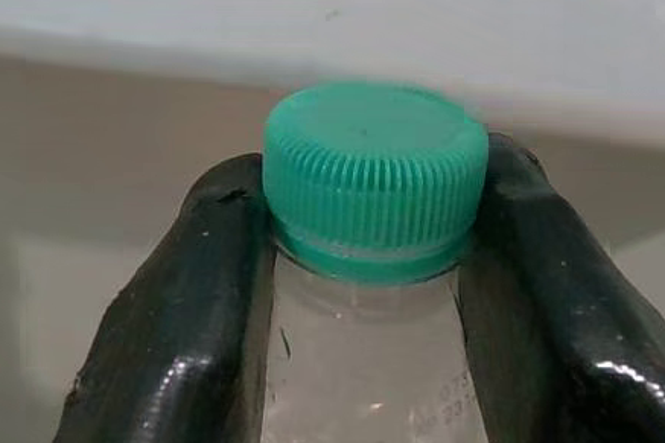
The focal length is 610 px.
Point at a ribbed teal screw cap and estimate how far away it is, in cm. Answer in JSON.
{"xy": [373, 166], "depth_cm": 7.1}
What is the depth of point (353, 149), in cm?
7.4
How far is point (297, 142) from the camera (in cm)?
7.6
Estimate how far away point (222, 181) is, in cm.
8.0
